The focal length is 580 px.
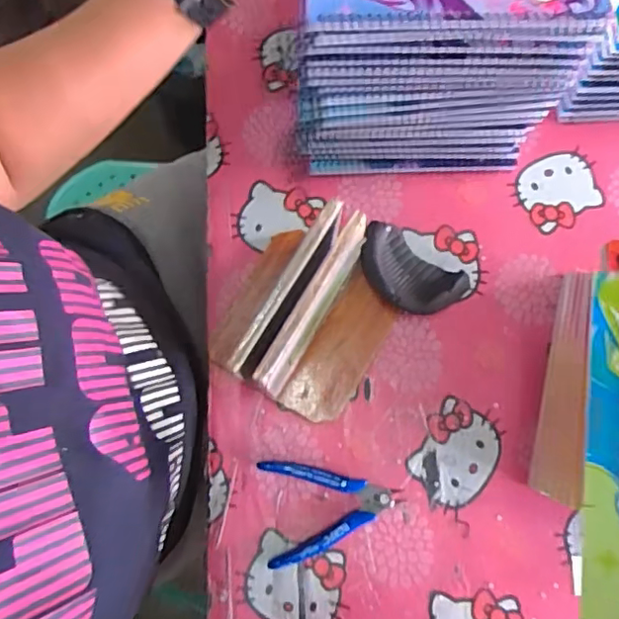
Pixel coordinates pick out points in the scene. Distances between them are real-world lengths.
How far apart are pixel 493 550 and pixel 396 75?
0.392m

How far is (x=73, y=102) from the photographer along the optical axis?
37.6 centimetres

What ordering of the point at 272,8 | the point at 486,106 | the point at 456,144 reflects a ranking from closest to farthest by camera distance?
the point at 486,106 → the point at 456,144 → the point at 272,8

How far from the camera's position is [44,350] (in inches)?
10.84

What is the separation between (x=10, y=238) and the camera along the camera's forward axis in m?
0.277

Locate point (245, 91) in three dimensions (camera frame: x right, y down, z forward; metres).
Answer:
(-0.065, -0.222, 0.588)

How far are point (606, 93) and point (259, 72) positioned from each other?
0.336 m

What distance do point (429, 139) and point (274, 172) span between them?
5.93 inches

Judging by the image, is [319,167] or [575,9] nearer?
[575,9]

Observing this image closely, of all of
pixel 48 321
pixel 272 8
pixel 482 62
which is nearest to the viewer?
pixel 48 321

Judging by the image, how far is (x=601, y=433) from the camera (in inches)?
13.08

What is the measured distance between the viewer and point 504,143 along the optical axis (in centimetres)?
53.2

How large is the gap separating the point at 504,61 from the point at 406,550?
0.391 meters

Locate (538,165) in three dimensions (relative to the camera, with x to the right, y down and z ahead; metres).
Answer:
(0.225, -0.141, 0.568)

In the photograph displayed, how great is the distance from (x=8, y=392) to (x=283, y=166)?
374 millimetres

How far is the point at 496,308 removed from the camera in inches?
21.15

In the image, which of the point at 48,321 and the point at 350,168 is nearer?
the point at 48,321

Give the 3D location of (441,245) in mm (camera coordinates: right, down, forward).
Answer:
(126, -61, 550)

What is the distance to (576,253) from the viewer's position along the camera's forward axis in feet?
1.795

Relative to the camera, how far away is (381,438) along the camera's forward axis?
20.03 inches

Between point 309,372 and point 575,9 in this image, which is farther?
point 309,372

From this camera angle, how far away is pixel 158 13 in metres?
0.348

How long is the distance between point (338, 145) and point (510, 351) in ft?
0.804
